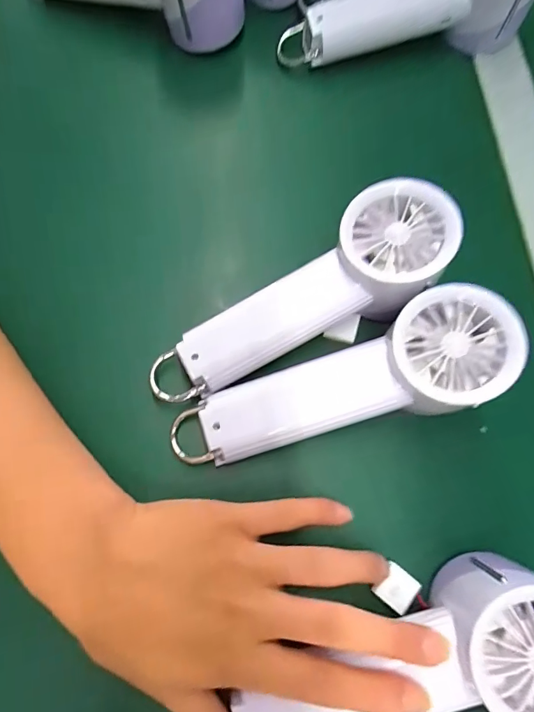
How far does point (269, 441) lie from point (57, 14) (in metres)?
0.401

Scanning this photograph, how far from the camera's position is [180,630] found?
196 millimetres

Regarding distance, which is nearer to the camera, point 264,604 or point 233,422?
point 264,604

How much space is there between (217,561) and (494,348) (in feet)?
0.589

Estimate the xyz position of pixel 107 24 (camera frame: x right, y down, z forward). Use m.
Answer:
(-0.133, -0.270, 0.350)

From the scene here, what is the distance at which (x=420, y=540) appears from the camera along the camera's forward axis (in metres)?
0.263

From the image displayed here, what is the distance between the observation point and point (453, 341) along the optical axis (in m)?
0.236

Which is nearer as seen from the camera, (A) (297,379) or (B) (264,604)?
(B) (264,604)

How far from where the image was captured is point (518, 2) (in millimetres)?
334

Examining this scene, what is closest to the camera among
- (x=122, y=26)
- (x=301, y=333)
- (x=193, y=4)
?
(x=301, y=333)

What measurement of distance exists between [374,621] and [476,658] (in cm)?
4.5

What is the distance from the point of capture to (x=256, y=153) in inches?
17.36

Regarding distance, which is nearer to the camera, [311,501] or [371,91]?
[311,501]

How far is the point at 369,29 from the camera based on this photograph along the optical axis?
34.8 centimetres

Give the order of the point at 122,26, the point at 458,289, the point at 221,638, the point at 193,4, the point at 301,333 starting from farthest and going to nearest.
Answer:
the point at 122,26
the point at 193,4
the point at 301,333
the point at 458,289
the point at 221,638

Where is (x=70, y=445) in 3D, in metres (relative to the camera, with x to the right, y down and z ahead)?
(-0.105, 0.048, 0.218)

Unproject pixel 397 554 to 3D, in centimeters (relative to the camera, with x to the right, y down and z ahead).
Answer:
(7.5, 11.9, 26.1)

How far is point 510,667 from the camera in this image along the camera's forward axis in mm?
198

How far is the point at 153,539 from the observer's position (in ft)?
0.680

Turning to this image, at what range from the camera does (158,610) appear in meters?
0.196

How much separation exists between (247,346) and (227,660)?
0.520ft

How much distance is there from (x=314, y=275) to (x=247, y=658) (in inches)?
8.03
